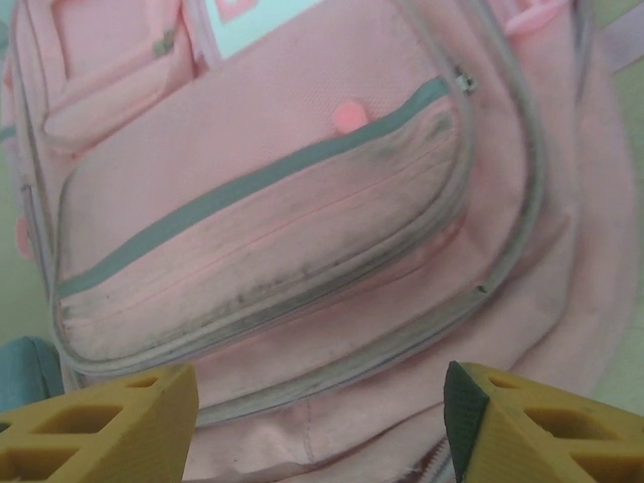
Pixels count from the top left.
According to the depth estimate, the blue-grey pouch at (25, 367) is 10.9 in from the camera.
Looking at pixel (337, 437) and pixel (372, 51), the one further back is pixel (372, 51).
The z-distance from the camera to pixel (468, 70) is 6.9 in.
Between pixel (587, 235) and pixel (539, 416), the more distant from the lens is pixel (587, 235).
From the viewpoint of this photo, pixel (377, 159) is 6.3 in away.
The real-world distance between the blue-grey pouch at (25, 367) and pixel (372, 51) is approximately 12.1 in.
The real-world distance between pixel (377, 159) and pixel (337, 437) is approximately 4.4 in.
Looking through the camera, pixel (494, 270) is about 6.2 in away.
